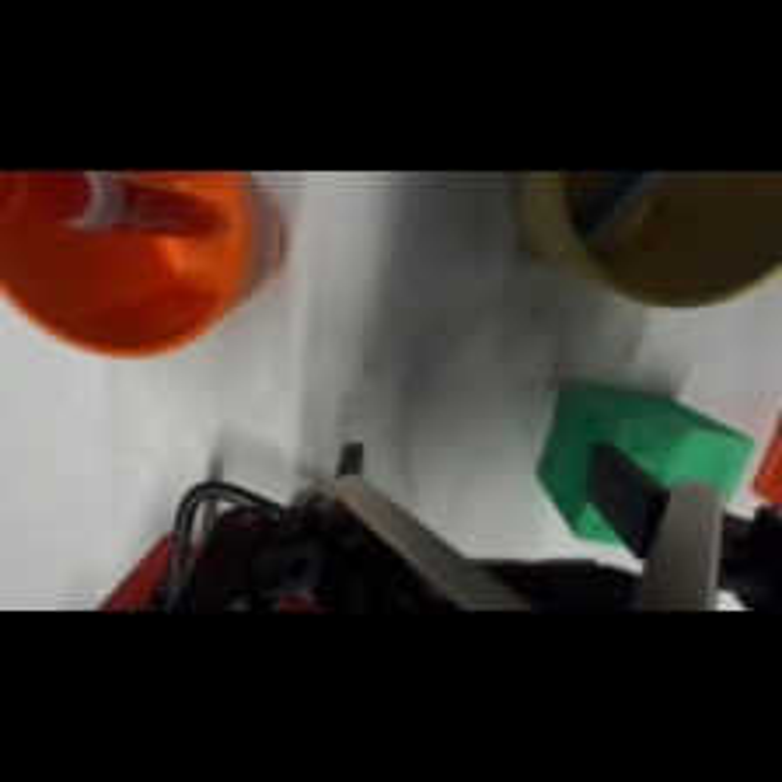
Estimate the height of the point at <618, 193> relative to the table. It's 3.1 cm up.
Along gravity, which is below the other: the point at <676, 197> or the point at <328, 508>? The point at <676, 197> is lower.
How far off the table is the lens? It's 20.2 cm up.
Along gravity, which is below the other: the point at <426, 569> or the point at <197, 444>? The point at <197, 444> is lower.
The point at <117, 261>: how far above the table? Its height is 2.7 cm.
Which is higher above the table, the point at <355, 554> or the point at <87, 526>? It's the point at <355, 554>.
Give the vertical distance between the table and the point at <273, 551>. It's 11.9 cm up.
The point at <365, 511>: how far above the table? Its height is 11.7 cm.
